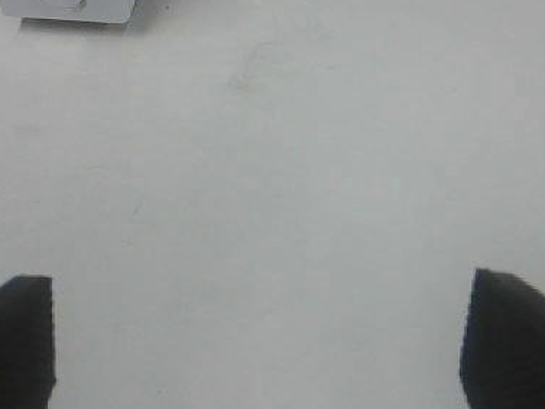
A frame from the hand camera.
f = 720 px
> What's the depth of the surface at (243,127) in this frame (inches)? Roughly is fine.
19 inches
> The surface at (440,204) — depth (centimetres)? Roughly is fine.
44 centimetres
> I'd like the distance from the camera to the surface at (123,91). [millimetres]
494 millimetres
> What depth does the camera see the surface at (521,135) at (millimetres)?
481 millimetres
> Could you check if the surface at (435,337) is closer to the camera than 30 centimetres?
no
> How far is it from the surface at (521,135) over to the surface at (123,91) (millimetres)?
270 millimetres
